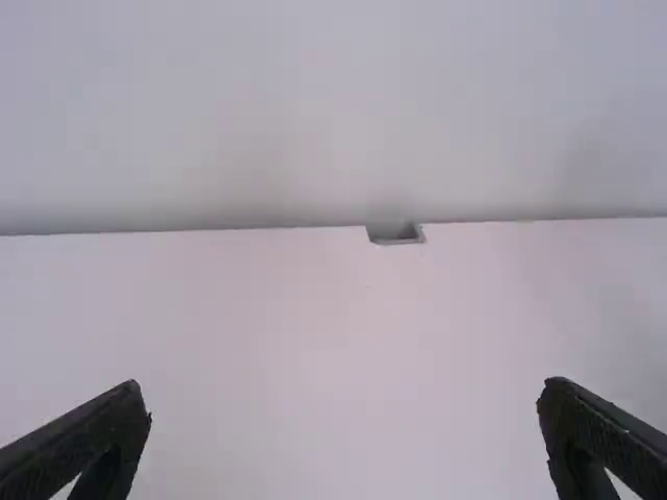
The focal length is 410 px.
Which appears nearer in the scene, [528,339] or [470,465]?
[470,465]

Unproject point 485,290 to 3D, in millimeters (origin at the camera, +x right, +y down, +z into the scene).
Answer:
(150, 38, 429)

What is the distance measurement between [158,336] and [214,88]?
21.3 centimetres

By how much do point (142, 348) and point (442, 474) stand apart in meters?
0.251

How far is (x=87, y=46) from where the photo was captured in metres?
0.301

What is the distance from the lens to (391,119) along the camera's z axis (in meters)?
0.398

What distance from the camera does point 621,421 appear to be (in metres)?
0.070

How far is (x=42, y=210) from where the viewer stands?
39.4cm

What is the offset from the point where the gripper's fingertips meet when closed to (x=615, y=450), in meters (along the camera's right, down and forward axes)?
(0.046, -0.001, -0.025)

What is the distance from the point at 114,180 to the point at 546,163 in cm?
47.2

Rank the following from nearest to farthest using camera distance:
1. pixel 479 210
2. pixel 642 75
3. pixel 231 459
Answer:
pixel 231 459
pixel 642 75
pixel 479 210

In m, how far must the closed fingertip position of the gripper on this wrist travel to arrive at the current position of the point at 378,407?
0.247

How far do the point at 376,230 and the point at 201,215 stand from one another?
20.1cm

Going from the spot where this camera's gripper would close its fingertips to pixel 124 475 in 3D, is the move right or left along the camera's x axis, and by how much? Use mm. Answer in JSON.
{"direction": "left", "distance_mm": 46}

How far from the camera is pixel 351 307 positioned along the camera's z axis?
0.386m

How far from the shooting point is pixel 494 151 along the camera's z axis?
17.81 inches

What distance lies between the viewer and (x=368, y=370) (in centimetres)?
34.4

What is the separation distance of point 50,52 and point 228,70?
0.128 meters

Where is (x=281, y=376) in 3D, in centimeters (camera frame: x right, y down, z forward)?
(-4.9, 9.9, 32.8)

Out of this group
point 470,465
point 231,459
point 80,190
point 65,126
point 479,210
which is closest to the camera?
point 231,459

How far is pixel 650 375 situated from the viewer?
388 millimetres

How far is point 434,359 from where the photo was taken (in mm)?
362

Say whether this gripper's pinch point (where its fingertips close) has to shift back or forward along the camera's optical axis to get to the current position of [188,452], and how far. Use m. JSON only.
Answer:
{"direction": "forward", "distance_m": 0.185}

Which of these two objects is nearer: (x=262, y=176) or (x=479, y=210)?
(x=262, y=176)

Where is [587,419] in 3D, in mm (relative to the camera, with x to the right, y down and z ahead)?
(47, 31, 77)

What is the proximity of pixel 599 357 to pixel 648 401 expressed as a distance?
5.1 centimetres

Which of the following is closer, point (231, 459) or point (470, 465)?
point (231, 459)
